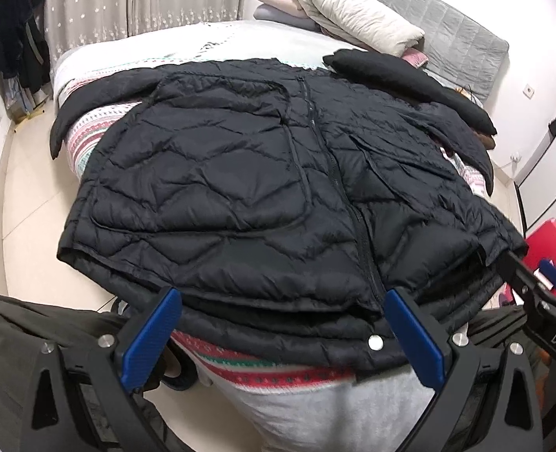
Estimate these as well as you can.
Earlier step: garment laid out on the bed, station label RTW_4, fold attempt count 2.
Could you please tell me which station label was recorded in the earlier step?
The station label recorded in the earlier step was RTW_4.

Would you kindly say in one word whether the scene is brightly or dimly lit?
Brightly

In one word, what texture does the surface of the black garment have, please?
Quilted

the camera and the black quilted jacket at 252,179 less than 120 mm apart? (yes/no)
no

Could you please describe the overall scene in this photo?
A black padded jacket is spread out on a bed with patterned bedding, and pillows and a grey headboard are visible behind it. Two dark gripper arms with blue pads reach in from the lower part of the view. The room has a light tiled floor and patterned curtains in the background.

